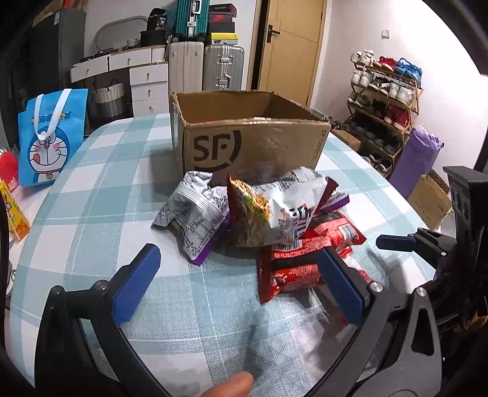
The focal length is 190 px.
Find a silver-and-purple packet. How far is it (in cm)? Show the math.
Location: (191, 213)
Endpoints: (170, 195), (218, 229)
Apparent span = √((218 − 170)² + (229 − 195)²) = 59 px
Physical span ≈ 7.7 cm
Depth = focal length × physical span ÷ apparent span = 190 × 7.7 ÷ 59 = 24.8 cm
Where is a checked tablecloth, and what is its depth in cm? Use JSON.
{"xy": [91, 195], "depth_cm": 30.4}
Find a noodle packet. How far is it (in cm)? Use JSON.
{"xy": [274, 210], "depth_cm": 19.5}
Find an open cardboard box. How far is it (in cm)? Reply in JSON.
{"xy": [252, 146], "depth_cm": 29.3}
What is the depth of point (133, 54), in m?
1.43
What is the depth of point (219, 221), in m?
0.23
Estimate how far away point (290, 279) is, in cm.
19.4
